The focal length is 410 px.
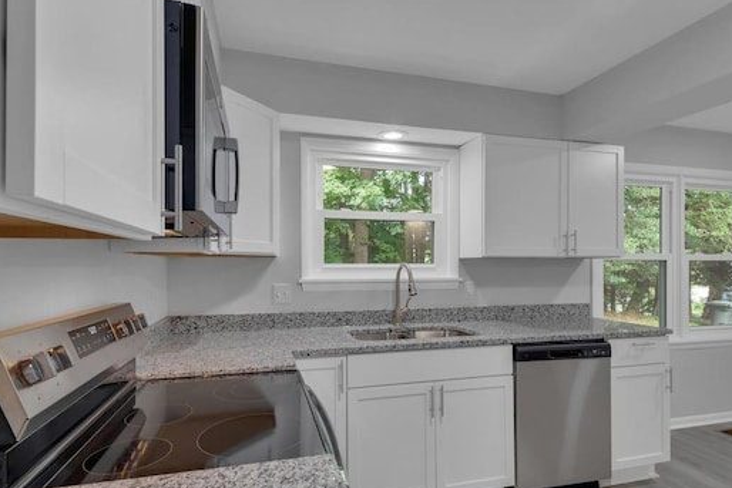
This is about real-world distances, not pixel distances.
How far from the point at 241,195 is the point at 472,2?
1.40 metres

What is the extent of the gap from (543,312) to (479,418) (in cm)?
120

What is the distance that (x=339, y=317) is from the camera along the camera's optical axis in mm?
2575

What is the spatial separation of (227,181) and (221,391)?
2.18 ft

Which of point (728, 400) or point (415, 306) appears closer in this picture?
point (415, 306)

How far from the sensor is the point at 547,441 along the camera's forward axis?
7.13 feet

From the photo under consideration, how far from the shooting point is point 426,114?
103 inches

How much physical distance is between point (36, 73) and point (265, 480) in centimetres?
67

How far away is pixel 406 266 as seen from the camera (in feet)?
8.67

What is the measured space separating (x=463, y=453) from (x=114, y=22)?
2.22m

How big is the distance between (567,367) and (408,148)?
168 centimetres

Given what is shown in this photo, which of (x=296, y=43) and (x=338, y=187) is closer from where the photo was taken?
(x=296, y=43)

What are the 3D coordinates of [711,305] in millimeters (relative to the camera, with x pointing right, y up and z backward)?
(3063, -550, -3620)

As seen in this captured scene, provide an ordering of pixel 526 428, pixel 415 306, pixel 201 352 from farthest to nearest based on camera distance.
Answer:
1. pixel 415 306
2. pixel 526 428
3. pixel 201 352

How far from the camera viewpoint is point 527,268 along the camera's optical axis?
2995 millimetres

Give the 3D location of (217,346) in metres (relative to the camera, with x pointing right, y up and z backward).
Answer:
(-0.71, -0.49, -1.92)

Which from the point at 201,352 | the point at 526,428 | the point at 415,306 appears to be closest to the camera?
the point at 201,352

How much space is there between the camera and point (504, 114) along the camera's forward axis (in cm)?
282

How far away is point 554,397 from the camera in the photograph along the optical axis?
219cm

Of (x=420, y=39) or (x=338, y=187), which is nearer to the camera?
(x=420, y=39)

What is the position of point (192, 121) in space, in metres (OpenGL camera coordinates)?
(-0.36, 0.25, -0.85)

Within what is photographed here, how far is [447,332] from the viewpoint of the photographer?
2.65 meters

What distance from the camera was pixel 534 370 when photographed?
217 centimetres
